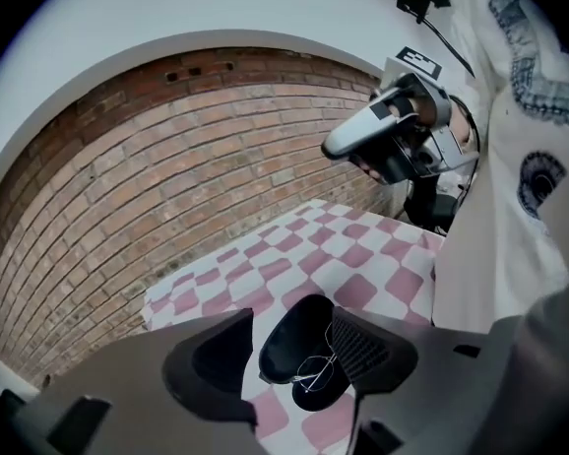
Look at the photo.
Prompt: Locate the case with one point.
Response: <288, 337>

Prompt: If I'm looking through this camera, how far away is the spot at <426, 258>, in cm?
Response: About 26.3 centimeters.

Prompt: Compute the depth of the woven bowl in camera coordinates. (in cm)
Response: The camera can't see the woven bowl from here.

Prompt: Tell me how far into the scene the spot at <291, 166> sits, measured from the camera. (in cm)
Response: Around 62.2 centimeters.

